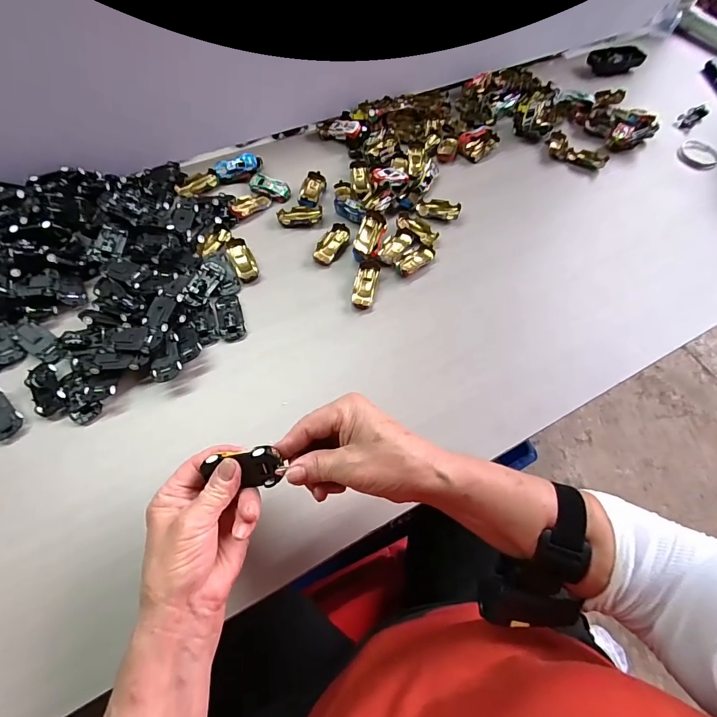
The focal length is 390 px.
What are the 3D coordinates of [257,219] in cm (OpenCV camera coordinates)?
(-14.4, -19.8, 55.2)

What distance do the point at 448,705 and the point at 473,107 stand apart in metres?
0.80

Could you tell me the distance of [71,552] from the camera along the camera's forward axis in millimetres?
351

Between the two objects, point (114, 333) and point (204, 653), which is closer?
point (204, 653)

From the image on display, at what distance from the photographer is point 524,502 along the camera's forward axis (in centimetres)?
27.1

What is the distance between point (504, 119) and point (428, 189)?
0.752 feet

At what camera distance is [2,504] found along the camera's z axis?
364 mm

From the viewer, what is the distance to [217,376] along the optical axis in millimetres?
445

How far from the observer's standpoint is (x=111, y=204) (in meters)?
0.50

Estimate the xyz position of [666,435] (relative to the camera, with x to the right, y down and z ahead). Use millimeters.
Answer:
(927, 233, 1171)

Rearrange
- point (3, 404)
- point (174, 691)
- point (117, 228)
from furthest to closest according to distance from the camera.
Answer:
1. point (117, 228)
2. point (3, 404)
3. point (174, 691)

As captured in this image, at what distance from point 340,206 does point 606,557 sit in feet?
1.62

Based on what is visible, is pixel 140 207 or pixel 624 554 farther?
pixel 140 207

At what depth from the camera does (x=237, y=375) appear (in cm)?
44.6

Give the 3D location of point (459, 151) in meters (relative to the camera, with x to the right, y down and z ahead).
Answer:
(0.164, -0.333, 0.627)

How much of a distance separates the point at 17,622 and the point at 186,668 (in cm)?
18.6

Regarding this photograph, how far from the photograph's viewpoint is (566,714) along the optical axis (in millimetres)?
187

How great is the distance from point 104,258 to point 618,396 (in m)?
1.35

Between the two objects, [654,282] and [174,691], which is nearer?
[174,691]

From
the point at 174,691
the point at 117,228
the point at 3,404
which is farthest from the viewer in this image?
the point at 117,228

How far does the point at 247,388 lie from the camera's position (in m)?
0.44

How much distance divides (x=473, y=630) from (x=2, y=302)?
22.89 inches

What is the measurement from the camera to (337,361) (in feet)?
1.48
